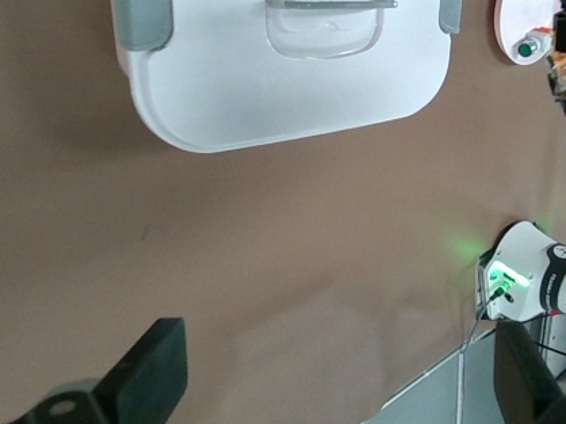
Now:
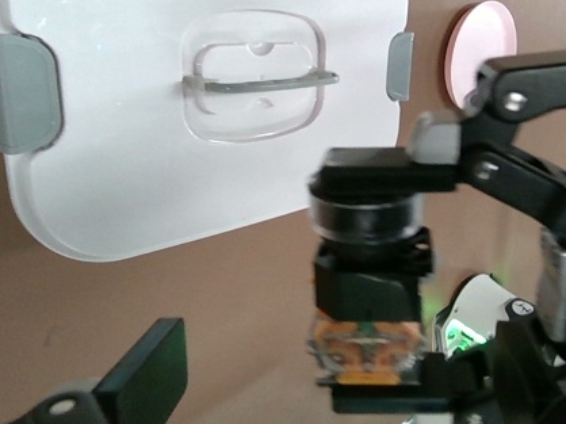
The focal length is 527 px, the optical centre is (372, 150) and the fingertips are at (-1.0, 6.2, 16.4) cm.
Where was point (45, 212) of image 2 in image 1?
[159, 103]
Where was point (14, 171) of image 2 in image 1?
[136, 65]
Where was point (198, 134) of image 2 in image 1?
[276, 49]
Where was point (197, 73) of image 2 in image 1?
out of view
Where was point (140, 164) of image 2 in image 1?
[231, 70]
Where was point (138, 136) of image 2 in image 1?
[230, 45]
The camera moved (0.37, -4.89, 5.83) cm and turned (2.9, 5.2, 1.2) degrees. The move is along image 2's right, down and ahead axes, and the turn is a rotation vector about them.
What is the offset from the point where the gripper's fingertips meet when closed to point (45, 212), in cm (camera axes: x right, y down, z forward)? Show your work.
Same point in image 1: (159, 103)
Lens distortion: small
With the camera's turn undone = (159, 103) rotated by (-2.9, -5.2, -1.2) degrees = (101, 134)
Disparity in y = 134 - 212 = -78 px
Pixels from centre = 134 - 150 = -16 px
Depth = (focal length * move down - pixels from centre * move ahead) / disparity = (527 * (-4.89) - (-16) * 5.83) / (-78) = (-2577.03 - (-93.28)) / (-78) = -2483.75 / (-78) = 31.8 cm
Right of the camera ~ -19.9 cm
Down from the camera ~ 3.8 cm
Offset = (right, down, depth) - fingertips = (-19.9, 3.8, 31.8) - (-1.0, 6.2, 16.4) = (-18.9, -2.4, 15.4) cm
Would closing now pinch that exact spot? no
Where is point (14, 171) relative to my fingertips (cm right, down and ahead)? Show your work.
Same point in image 1: (136, 65)
Lens distortion: small
With the camera's turn undone = (136, 65) rotated by (-2.9, -5.2, -1.2) degrees = (76, 95)
Disparity in y = 95 - 171 = -76 px
Pixels from centre = 95 - 150 = -55 px
Depth = (focal length * move down - pixels from centre * move ahead) / disparity = (527 * (-4.89) - (-55) * 5.83) / (-76) = (-2577.03 - (-320.65)) / (-76) = -2256.38 / (-76) = 29.7 cm
Right of the camera ~ -20.5 cm
Down from the camera ~ 1.2 cm
Offset = (right, down, depth) - fingertips = (-20.5, 1.2, 29.7) - (-1.0, 6.2, 16.4) = (-19.5, -5.0, 13.3) cm
Would closing now pinch that exact spot? no
